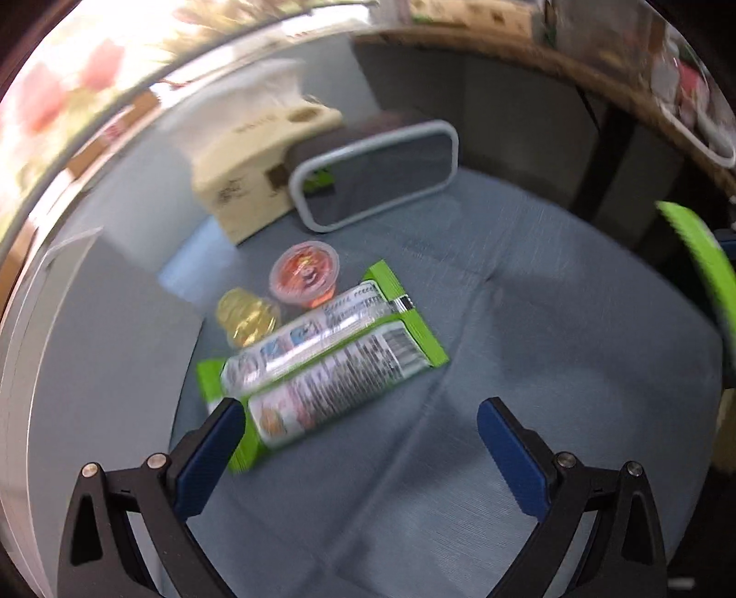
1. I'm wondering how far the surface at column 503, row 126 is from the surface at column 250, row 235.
43.6 in
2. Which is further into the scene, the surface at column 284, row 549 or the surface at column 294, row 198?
The surface at column 294, row 198
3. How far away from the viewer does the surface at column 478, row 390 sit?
6.1 in
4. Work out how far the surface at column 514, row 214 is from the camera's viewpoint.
8.2 in
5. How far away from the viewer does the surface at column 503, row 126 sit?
32.6 in
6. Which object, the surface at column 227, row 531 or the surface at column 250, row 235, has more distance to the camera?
The surface at column 250, row 235
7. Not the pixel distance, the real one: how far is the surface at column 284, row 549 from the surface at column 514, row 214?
11.9 in
